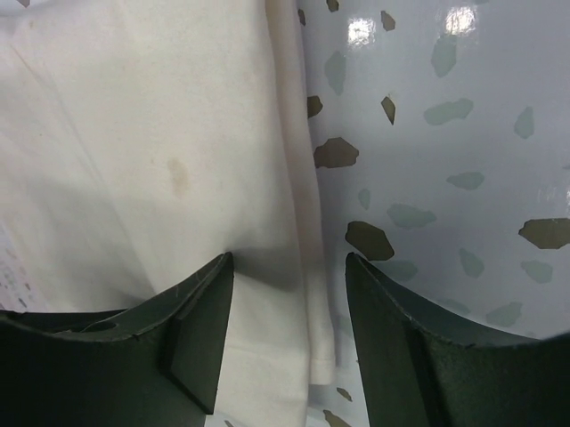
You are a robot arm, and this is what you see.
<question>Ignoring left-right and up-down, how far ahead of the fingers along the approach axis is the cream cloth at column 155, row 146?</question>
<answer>4.1 cm</answer>
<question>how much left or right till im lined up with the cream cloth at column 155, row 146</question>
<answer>left by 5.9 cm</answer>
